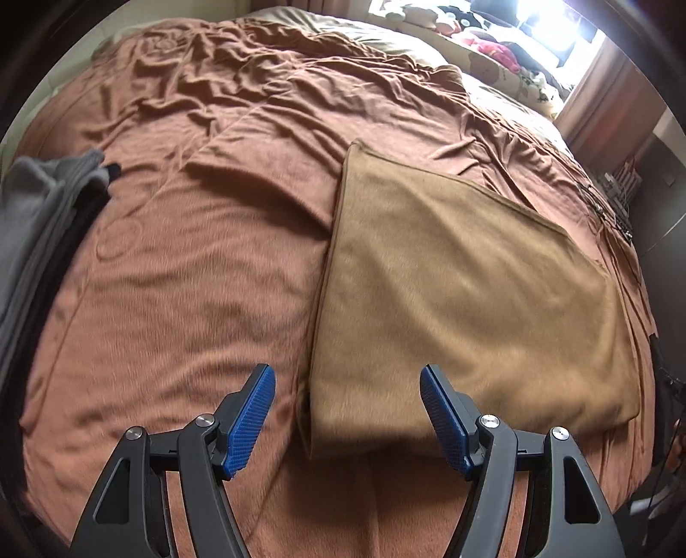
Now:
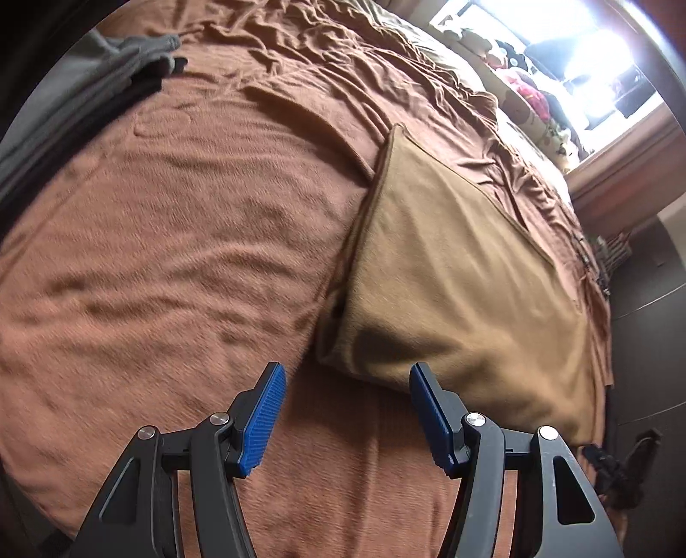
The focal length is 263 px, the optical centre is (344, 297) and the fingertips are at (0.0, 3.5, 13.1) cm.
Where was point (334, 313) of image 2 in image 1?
[303, 407]
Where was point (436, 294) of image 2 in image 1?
[419, 346]
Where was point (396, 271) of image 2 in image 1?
[366, 340]
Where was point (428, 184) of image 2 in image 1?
[395, 206]
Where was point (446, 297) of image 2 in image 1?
[433, 344]
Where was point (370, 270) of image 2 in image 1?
[332, 351]
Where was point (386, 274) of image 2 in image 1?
[352, 352]
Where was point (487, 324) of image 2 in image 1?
[490, 350]
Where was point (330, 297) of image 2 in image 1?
[299, 390]
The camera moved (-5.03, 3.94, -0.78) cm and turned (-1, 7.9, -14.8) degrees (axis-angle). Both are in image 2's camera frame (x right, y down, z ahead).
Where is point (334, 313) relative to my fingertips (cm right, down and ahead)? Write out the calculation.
Same point in image 1: (303, 407)
Lens distortion: small
Corrected for the turn = (303, 407) rotated by (1, -7.9, 14.8) degrees = (238, 387)
Parallax in x = 238 − 334 = -96 px
Pixels from centre = 238 − 344 = -106 px
Depth = (focal length × move right − pixels from centre × move ahead) ÷ parallax = (263 × (-5.03) − (-106) × (-0.78)) ÷ (-96) = (-1322.89 − 82.68) ÷ (-96) = -1405.57 ÷ (-96) = 14.6 cm
Right of the camera = (x − centre x) × depth ÷ focal length = (334 − 344) × 14.6 ÷ 263 = -0.6 cm
Down from the camera = (y − centre y) × depth ÷ focal length = (313 − 297) × 14.6 ÷ 263 = 0.9 cm
Offset = (right, down, depth) − fingertips = (-0.6, 0.9, 14.6) − (0.0, 3.5, 13.1) = (-0.6, -2.6, 1.5) cm
Between the fingers? no
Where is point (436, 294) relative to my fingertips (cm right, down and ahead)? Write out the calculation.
Same point in image 1: (419, 346)
Lens distortion: small
Corrected for the turn = (419, 346) rotated by (1, -7.9, 14.8) degrees = (367, 353)
Parallax in x = 367 − 436 = -69 px
Pixels from centre = 367 − 344 = 23 px
Depth = (focal length × move right − pixels from centre × move ahead) ÷ parallax = (263 × (-5.03) − 23 × (-0.78)) ÷ (-69) = (-1322.89 − (-17.94)) ÷ (-69) = -1304.95 ÷ (-69) = 18.9 cm
Right of the camera ≈ 6.9 cm
Down from the camera ≈ -0.2 cm
Offset = (right, down, depth) − fingertips = (6.9, -0.2, 18.9) − (0.0, 3.5, 13.1) = (6.9, -3.7, 5.8) cm
Between the fingers? no
